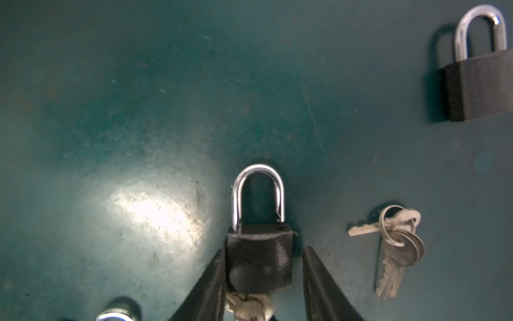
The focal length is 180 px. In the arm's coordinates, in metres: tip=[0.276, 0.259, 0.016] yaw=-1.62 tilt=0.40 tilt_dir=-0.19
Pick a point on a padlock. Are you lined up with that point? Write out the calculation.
Padlock: pixel (259, 244)
Going straight down, the gripper lands at: (264, 257)
Error right in the image ≈ -0.003 m
Error up in the image ≈ 0.013 m
Image right, in the arm's axes = (cos(yaw), sin(yaw)) = (cos(-1.62), sin(-1.62)) = (-0.049, -0.999)
Image up, in the arm's axes = (-sin(yaw), cos(yaw)) = (0.999, -0.049)
Move = error right · image right + error up · image up = -0.003 · (-0.049, -0.999) + 0.013 · (0.999, -0.049) = (0.013, 0.002) m
New position = tip + move = (0.276, 0.259) + (0.013, 0.002) = (0.289, 0.261) m
Length of the move = √(0.013² + 0.002²) = 0.013 m
Lined up (within 0.02 m)? 0.013 < 0.02, so yes
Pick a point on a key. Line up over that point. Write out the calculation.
Key: pixel (401, 256)
Going straight down, the gripper lands at: (264, 257)
Error right in the image ≈ 0.075 m
Error up in the image ≈ -0.002 m
Image right, in the arm's axes = (cos(yaw), sin(yaw)) = (cos(-1.62), sin(-1.62)) = (-0.049, -0.999)
Image up, in the arm's axes = (-sin(yaw), cos(yaw)) = (0.999, -0.049)
Move = error right · image right + error up · image up = 0.075 · (-0.049, -0.999) + (-0.002) · (0.999, -0.049) = (-0.006, -0.075) m
New position = tip + move = (0.276, 0.259) + (-0.006, -0.075) = (0.270, 0.184) m
Length of the move = √((-0.006)² + (-0.075)²) = 0.075 m
Lined up before moving (within 0.02 m)? 0.075 ≥ 0.02, so no
